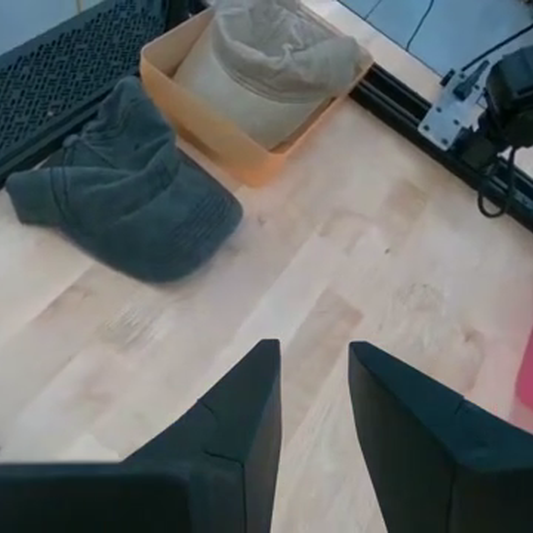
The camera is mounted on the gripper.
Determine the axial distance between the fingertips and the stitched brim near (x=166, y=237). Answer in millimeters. 320 millimeters
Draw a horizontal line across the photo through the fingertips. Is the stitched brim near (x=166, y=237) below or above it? above
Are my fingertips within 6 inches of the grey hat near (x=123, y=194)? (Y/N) N
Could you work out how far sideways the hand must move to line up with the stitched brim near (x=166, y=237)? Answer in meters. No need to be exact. left: 0.10 meters
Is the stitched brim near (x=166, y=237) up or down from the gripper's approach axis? down
